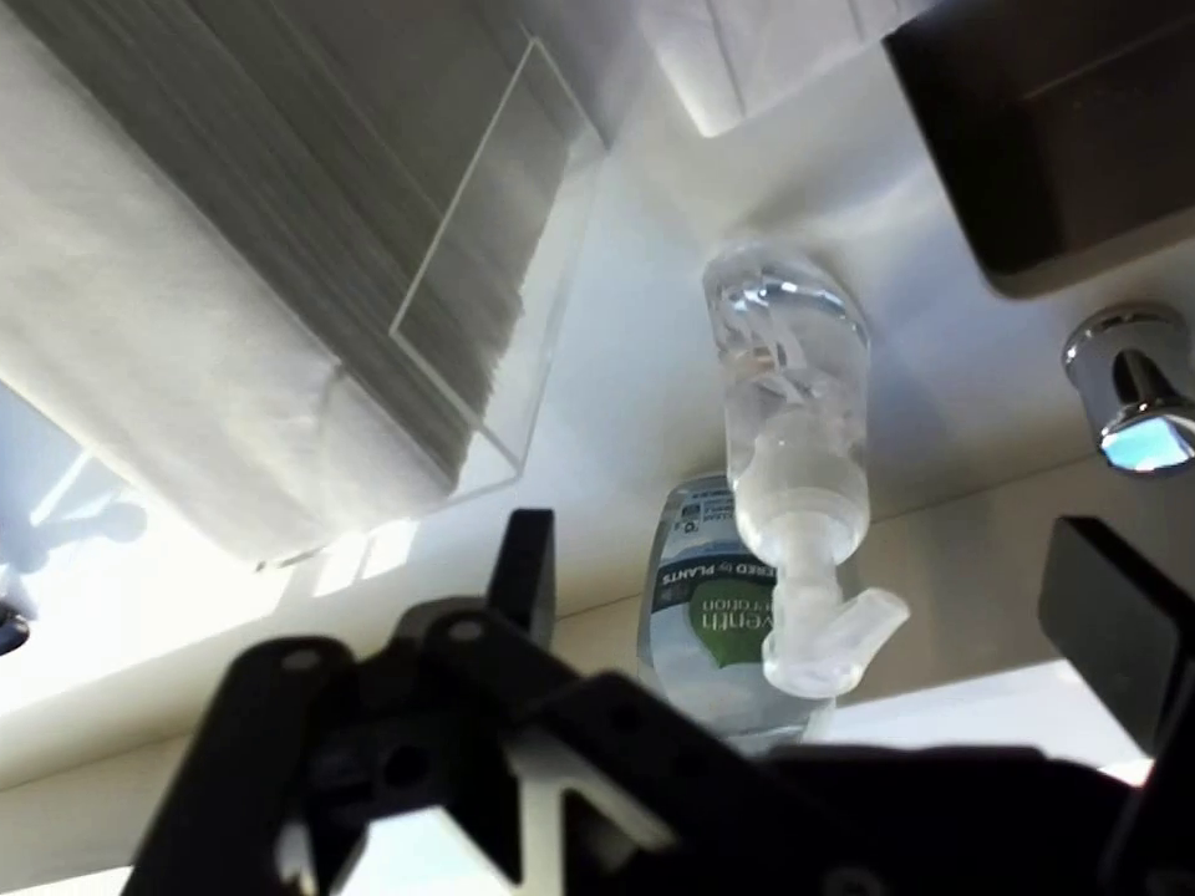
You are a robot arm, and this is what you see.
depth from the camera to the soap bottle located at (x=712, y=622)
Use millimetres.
386 millimetres.
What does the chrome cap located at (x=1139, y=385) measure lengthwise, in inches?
2.7 inches.
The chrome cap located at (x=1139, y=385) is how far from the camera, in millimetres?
343 millimetres.
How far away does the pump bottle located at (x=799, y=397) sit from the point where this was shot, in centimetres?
31.6 centimetres.
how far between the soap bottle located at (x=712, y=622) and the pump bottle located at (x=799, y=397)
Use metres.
0.117 metres.
